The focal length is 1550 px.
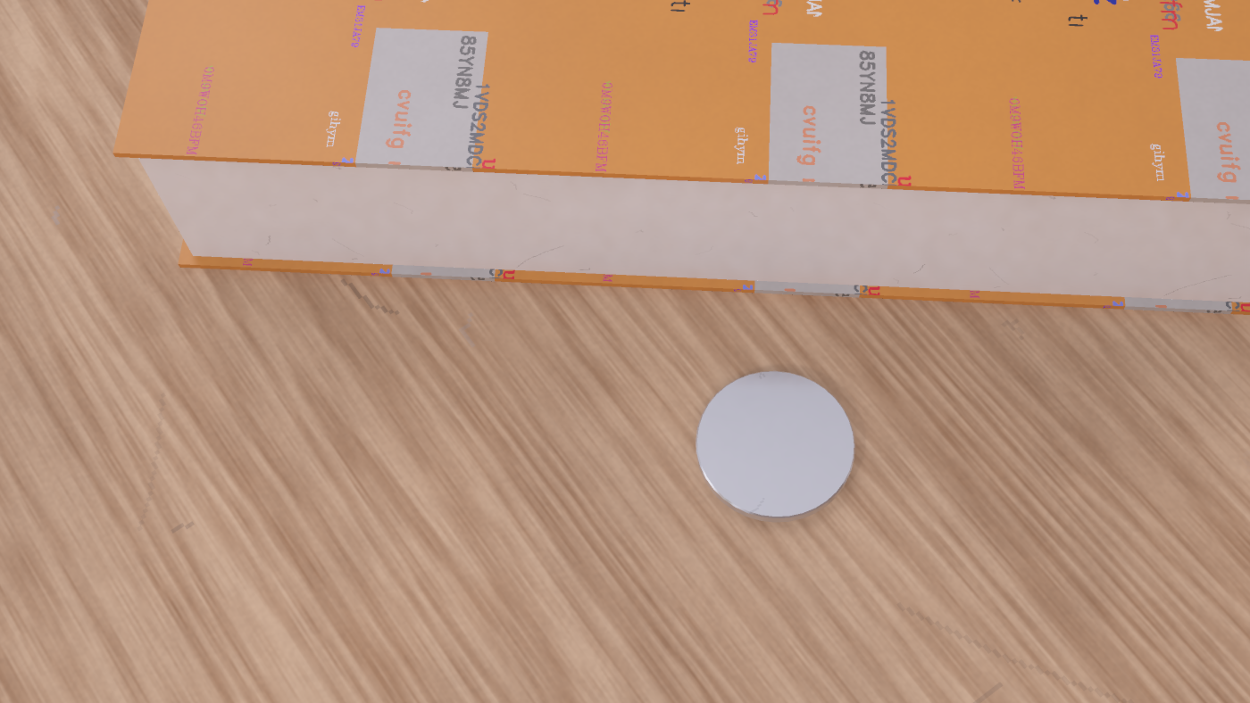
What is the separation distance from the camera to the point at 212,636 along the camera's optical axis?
20.6cm

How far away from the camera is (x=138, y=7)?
25.0 centimetres

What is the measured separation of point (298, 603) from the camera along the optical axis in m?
0.207

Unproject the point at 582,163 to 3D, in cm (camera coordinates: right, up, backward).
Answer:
(-0.5, 2.4, -19.9)

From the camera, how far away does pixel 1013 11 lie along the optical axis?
0.684 feet

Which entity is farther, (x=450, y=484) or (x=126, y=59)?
(x=126, y=59)

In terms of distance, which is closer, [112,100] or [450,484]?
[450,484]

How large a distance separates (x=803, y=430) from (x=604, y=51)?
5.9 centimetres

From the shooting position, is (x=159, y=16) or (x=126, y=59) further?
(x=126, y=59)

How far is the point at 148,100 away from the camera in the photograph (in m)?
0.205

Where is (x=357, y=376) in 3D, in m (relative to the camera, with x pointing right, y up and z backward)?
(-0.038, -0.004, -0.222)

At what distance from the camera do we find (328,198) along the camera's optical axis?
21.2cm

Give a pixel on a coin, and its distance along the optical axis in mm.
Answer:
(775, 446), 214 mm

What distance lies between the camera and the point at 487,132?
20.2cm

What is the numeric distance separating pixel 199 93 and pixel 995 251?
0.110 metres

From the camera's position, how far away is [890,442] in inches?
8.50

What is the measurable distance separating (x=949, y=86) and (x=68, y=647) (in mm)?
138

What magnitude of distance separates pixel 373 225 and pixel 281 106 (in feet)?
0.073
